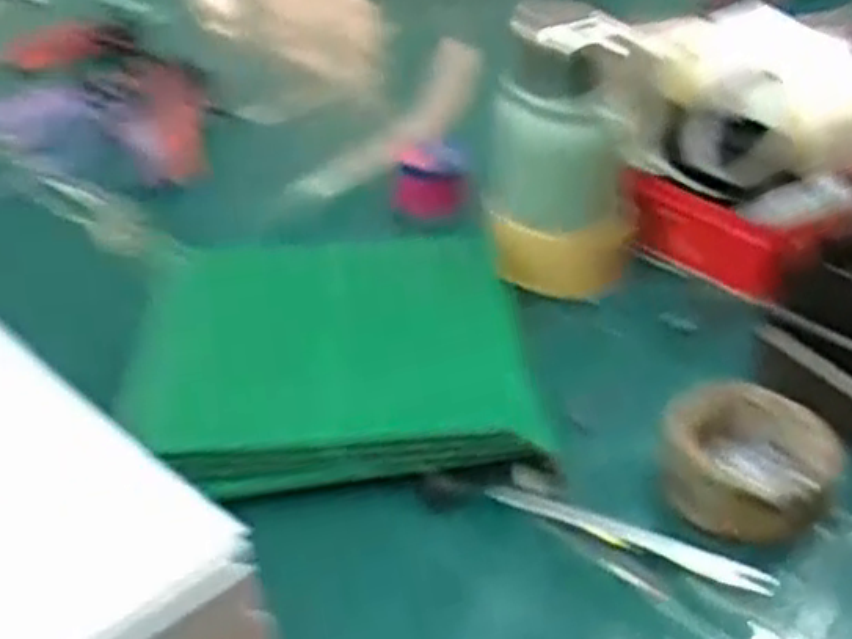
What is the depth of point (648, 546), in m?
0.57
